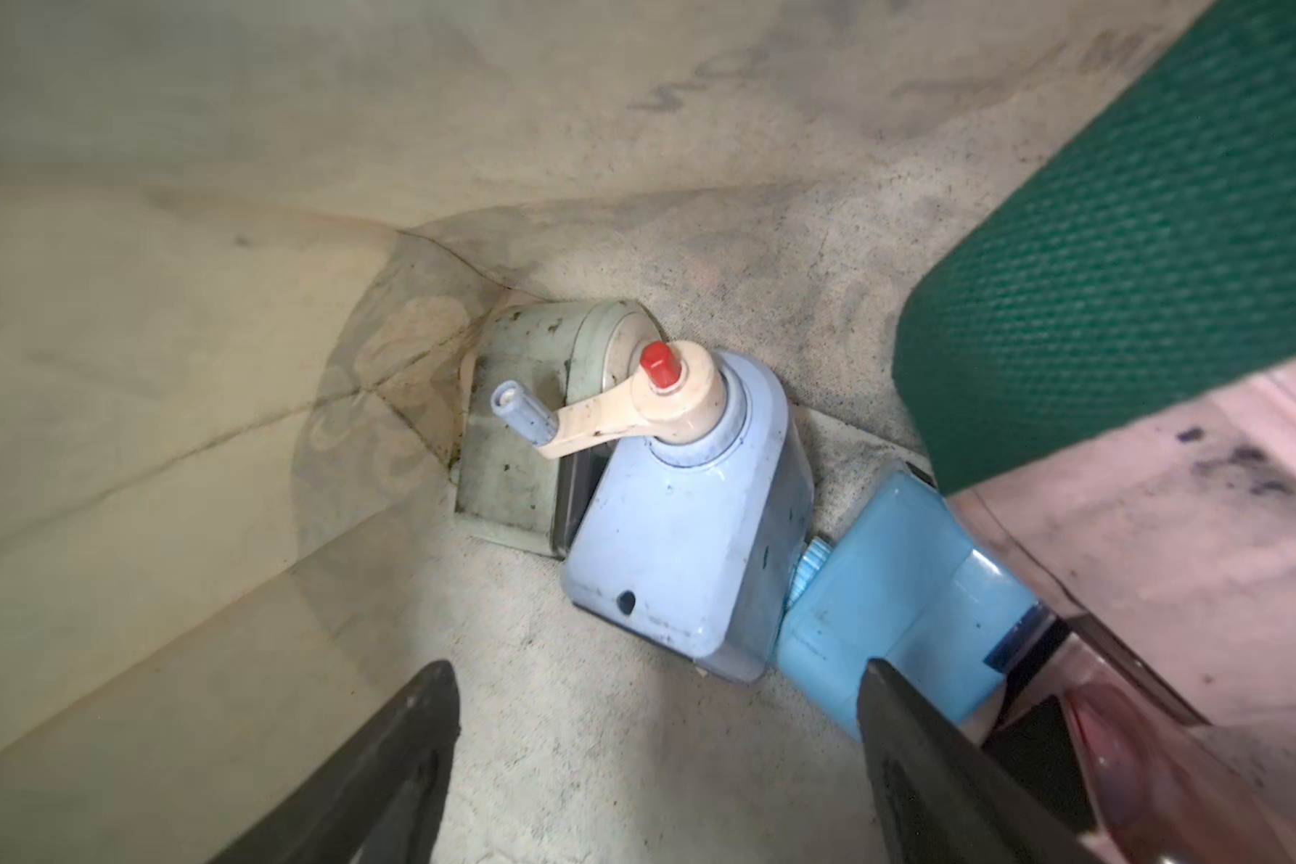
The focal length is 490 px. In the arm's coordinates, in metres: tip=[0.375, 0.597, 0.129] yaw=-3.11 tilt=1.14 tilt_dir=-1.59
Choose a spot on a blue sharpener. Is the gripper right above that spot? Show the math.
Blue sharpener: pixel (683, 528)
Where the gripper would land: (635, 761)
Gap right in the picture: about 0.005 m
Gap up in the picture: about 0.040 m
Picture right, in the arm's axes = (cos(yaw), sin(yaw)) = (cos(-3.11), sin(-3.11)) = (-1.000, -0.032)
Picture up, in the arm's axes = (-sin(yaw), cos(yaw)) = (0.032, -1.000)
Move = gap right * picture right + gap up * picture up = 0.005 * (-1.000, -0.032) + 0.040 * (0.032, -1.000) = (-0.004, -0.040) m
Target = tip + move = (0.375, 0.597) + (-0.004, -0.040) = (0.371, 0.557) m
Length of the move = sqrt((-0.004)^2 + (-0.040)^2) = 0.040 m
Lined up (within 0.02 m)? 0.040 >= 0.02, so no
